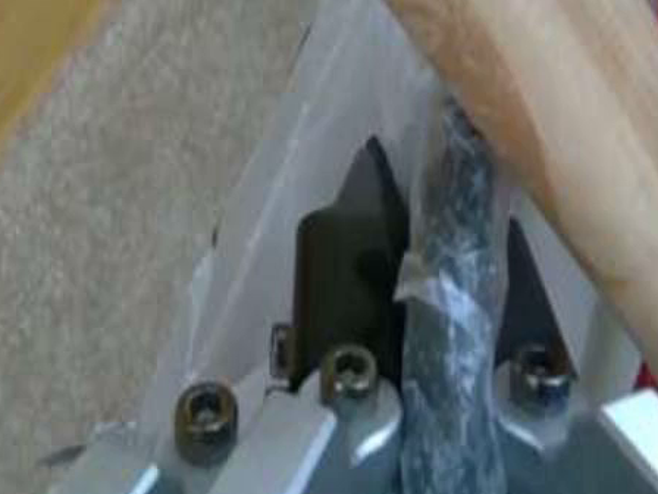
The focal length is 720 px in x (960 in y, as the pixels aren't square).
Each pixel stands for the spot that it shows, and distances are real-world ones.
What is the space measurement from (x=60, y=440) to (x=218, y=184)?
17.4cm

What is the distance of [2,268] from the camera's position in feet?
1.69

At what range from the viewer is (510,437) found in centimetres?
10.0

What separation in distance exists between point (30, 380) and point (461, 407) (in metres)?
0.45

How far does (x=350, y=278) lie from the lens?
11.7 cm

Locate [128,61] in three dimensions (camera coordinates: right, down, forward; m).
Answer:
(-0.163, -0.114, 0.577)

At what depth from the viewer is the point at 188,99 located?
22.39 inches

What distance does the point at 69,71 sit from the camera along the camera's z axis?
0.57m

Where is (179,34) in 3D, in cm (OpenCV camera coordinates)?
(-12.4, -13.3, 59.0)

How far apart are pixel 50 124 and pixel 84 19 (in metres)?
0.07

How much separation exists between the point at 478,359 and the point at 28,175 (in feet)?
1.66

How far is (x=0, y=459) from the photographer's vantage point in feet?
1.54

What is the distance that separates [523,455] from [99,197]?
482mm

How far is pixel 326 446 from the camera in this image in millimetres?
87

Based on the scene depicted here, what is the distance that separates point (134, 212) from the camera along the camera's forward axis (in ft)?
1.74

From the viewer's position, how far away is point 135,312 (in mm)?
504

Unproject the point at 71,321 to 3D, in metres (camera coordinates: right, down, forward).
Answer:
(-0.180, 0.039, 0.502)
